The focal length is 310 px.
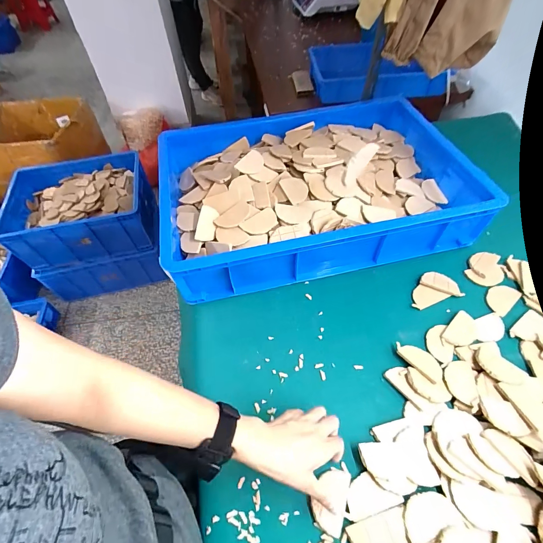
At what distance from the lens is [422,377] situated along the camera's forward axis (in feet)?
1.57

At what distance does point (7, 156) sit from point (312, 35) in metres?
1.63

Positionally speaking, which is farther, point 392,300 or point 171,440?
point 392,300

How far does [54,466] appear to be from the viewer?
0.16 m

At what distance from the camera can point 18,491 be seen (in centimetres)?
14.0

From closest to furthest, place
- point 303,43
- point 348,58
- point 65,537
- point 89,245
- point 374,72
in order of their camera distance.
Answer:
1. point 65,537
2. point 374,72
3. point 348,58
4. point 89,245
5. point 303,43

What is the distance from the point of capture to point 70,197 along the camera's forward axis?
51.47 inches

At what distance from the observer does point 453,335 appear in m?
0.53

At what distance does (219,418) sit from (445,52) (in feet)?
2.21

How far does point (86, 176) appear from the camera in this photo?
1365 mm

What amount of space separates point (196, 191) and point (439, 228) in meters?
0.47

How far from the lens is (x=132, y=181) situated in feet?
4.59

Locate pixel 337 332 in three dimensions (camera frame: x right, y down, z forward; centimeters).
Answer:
(11.6, 10.7, 54.9)

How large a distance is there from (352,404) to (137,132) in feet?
6.30

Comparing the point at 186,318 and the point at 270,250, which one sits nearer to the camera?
the point at 270,250

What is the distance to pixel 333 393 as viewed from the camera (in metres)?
0.48

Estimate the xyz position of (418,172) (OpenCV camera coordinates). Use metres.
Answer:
(0.335, -0.227, 0.718)

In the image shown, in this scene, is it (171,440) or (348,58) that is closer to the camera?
(171,440)

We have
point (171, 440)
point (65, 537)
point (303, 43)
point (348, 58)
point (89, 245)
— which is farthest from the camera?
point (303, 43)

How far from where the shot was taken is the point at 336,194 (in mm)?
601

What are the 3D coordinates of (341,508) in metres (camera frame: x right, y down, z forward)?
(0.087, 0.297, 0.393)

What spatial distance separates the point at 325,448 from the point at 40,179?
5.301 feet

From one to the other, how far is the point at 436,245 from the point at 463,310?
13.5cm
